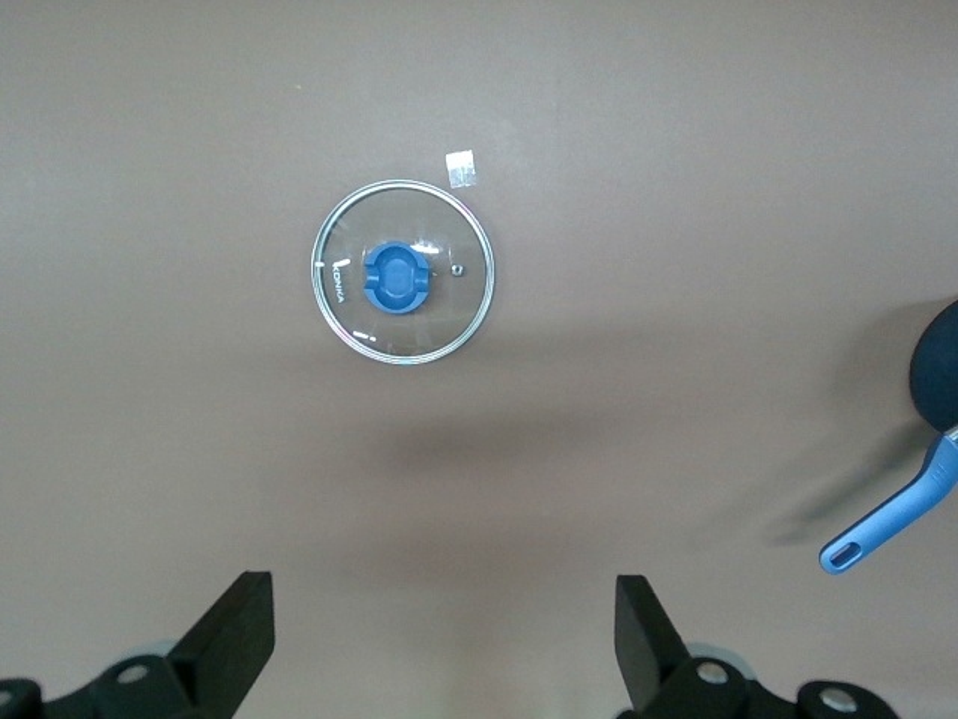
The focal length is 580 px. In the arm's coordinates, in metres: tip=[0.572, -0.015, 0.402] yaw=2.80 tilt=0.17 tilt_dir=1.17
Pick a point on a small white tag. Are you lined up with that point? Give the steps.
Small white tag: pixel (461, 165)
Where the gripper would land: (476, 323)
Offset right in the picture ≈ -0.012 m
Offset up in the picture ≈ 0.143 m
Picture right, in the arm's axes = (cos(yaw), sin(yaw)) = (cos(2.80), sin(2.80)) = (-0.942, 0.335)
Picture up, in the arm's axes = (-sin(yaw), cos(yaw)) = (-0.335, -0.942)
Move = offset right × picture right + offset up × picture up = -0.012 × (-0.942, 0.335) + 0.143 × (-0.335, -0.942) = (-0.037, -0.139) m
New position = tip + move = (0.572, -0.015) + (-0.037, -0.139) = (0.535, -0.154) m
Length of the move = √((-0.037)² + (-0.139)²) = 0.144 m
Lined up (within 0.02 m)? 0.144 ≥ 0.02, so no
